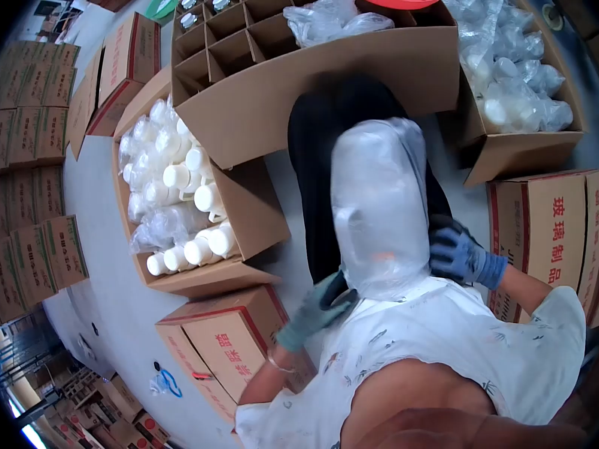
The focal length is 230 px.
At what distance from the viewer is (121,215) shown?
0.833 metres

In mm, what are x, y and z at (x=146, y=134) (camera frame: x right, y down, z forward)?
(-612, -355, 711)

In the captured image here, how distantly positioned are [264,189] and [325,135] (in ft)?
1.482

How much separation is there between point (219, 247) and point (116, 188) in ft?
2.262

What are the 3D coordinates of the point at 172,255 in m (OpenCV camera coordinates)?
(-0.452, 0.110, 0.723)

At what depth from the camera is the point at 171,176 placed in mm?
662

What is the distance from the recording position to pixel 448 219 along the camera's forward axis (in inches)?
12.70

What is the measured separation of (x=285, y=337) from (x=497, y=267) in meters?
0.378

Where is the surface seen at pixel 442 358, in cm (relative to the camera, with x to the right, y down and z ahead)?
(13.1, 12.5, 15.6)

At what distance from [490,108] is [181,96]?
0.795 metres

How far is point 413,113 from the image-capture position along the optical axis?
0.427 m

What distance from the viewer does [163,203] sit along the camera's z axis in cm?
79.6

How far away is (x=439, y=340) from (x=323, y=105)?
15.66 inches

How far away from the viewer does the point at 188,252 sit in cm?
69.5

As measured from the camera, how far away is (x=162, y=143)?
65.1 centimetres

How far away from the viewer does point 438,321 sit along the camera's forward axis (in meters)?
0.215

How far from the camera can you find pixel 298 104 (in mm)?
370

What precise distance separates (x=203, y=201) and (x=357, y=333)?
21.58 inches
